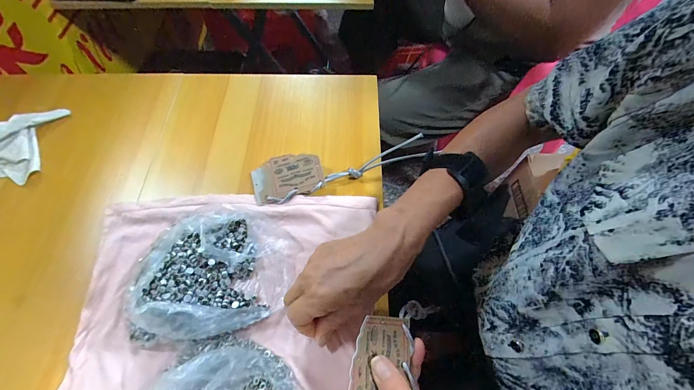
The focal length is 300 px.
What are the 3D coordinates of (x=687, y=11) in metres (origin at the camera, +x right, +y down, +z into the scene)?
(0.195, -0.105, 0.171)

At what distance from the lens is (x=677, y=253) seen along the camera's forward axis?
0.580ft

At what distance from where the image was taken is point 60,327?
0.326 metres

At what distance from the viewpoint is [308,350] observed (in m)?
0.291

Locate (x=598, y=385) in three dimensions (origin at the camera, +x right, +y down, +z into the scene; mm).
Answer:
(201, 152, 239)

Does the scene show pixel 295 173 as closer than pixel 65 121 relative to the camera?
Yes

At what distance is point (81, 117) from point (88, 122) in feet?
0.052

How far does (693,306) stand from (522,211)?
55.5cm

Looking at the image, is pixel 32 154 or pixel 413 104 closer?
pixel 32 154

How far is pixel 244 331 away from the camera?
0.967ft

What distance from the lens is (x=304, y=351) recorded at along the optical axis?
0.290m

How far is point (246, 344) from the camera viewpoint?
287 mm

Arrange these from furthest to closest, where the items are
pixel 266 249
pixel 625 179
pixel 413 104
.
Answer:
pixel 413 104 > pixel 266 249 > pixel 625 179

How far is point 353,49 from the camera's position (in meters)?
1.013

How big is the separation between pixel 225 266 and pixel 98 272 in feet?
0.434

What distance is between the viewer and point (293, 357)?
28.7cm

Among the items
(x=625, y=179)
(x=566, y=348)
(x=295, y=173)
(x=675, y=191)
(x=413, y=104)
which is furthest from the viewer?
(x=413, y=104)

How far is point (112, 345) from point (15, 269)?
0.177 metres

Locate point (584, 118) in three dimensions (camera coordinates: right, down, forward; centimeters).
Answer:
(19.3, -6.2, 24.3)

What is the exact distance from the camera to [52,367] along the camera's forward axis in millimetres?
306

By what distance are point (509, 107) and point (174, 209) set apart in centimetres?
39.5

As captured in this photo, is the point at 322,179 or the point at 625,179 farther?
the point at 322,179
